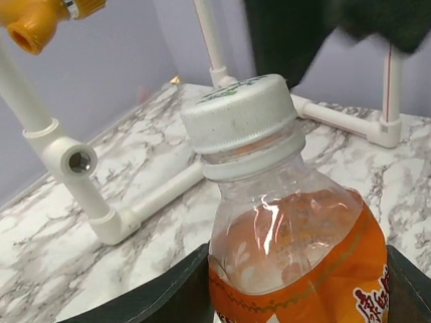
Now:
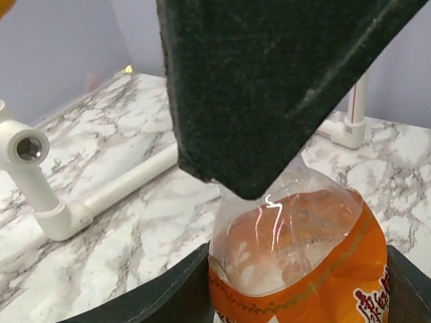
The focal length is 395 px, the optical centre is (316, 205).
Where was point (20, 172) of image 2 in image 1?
[73, 183]
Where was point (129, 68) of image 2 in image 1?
[176, 79]
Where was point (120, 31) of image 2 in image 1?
[166, 45]
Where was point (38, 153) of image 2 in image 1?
[87, 166]
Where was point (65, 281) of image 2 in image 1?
[116, 282]
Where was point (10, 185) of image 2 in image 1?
[69, 194]
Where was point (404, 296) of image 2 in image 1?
on the gripper
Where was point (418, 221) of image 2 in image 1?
out of view
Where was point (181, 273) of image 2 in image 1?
on the gripper
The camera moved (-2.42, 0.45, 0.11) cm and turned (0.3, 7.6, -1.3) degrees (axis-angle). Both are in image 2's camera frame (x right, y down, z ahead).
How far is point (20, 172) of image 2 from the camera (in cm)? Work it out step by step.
Same point in image 1: (73, 183)
Lens distortion: too large to triangulate
Depth ≈ 37.8 cm
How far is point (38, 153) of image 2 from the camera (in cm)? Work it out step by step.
Same point in image 1: (87, 166)
Lens distortion: too large to triangulate
Depth ≈ 36.8 cm
